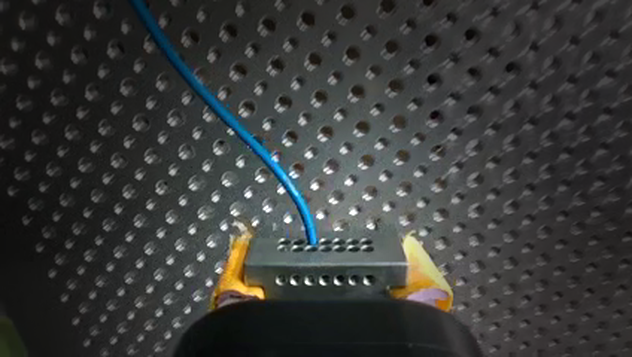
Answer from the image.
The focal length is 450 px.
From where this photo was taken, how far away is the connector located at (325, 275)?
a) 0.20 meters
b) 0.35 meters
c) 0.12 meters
c

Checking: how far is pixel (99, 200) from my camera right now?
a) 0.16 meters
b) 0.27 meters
b

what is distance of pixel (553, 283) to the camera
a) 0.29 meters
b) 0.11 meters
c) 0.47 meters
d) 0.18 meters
a

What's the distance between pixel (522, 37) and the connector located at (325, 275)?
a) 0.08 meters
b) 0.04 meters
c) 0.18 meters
c

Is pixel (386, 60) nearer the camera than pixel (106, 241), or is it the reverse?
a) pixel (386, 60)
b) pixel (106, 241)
a

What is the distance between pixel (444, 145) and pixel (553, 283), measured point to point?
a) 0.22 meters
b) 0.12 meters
b

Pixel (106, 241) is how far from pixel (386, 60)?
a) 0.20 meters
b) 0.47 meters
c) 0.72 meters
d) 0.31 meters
a

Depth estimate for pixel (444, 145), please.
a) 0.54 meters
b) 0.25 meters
b

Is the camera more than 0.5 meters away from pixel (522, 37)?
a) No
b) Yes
a

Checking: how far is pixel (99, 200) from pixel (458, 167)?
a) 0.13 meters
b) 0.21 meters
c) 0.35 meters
b

